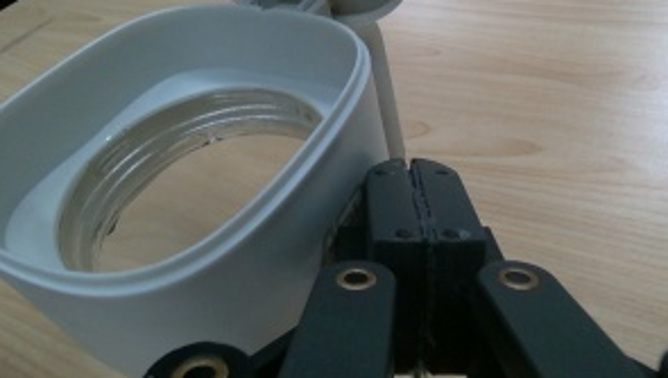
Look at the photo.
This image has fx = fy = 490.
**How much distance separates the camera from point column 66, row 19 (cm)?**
Maybe 40.8 centimetres.

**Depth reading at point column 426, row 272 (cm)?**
I'd estimate 8.1 centimetres.

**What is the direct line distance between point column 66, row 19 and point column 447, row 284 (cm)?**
approx 43.1 centimetres

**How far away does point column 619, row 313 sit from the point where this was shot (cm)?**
Maybe 15.1 centimetres.

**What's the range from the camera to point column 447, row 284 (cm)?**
Estimated at 8.1 centimetres.

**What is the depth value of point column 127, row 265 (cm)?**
Looks like 21.2 centimetres.

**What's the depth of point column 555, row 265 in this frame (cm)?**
It's about 16.7 centimetres away.

